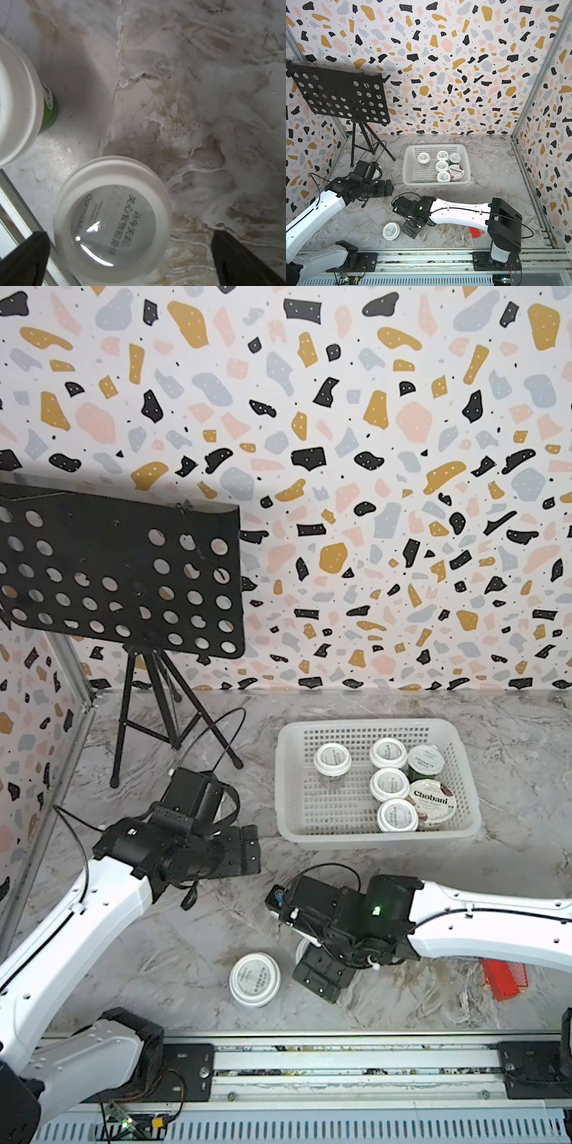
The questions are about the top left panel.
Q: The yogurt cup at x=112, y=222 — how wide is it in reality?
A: Around 63 mm
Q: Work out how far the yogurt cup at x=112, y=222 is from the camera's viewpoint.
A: Around 108 mm
